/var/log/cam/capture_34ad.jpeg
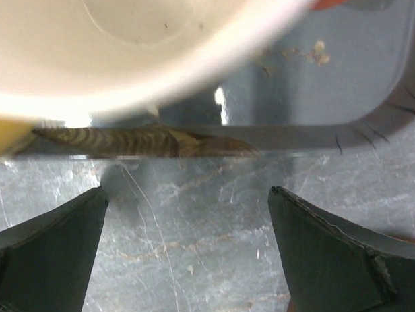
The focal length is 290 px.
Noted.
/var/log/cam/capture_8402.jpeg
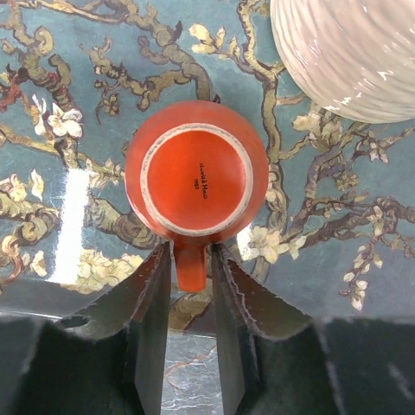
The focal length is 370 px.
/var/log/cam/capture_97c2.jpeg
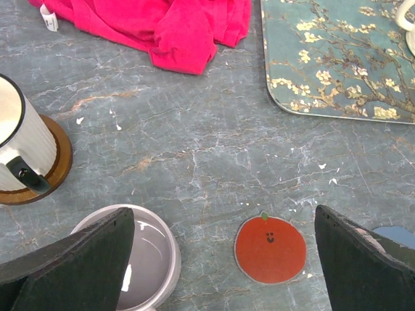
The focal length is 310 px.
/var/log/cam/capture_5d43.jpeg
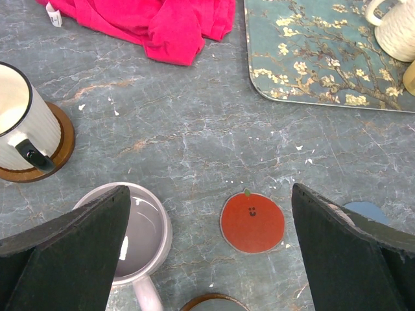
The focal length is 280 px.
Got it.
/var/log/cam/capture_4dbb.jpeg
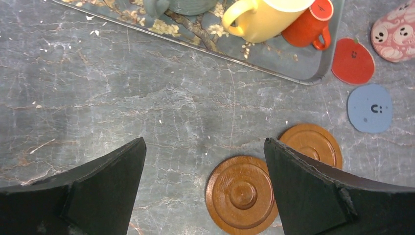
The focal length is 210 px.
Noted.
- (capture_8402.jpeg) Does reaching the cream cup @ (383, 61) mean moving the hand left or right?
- right
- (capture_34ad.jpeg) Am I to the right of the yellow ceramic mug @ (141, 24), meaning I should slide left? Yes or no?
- yes
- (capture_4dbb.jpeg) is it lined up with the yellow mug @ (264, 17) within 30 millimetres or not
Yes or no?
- no
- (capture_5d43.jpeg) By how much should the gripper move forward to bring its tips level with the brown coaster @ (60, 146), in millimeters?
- 150 millimetres
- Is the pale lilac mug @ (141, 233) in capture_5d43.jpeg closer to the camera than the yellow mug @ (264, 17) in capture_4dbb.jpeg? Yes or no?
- no
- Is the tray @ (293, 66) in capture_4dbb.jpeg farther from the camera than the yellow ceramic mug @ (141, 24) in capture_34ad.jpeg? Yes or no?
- yes
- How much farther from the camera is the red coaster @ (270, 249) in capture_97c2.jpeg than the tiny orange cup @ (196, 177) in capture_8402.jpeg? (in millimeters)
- 244 millimetres
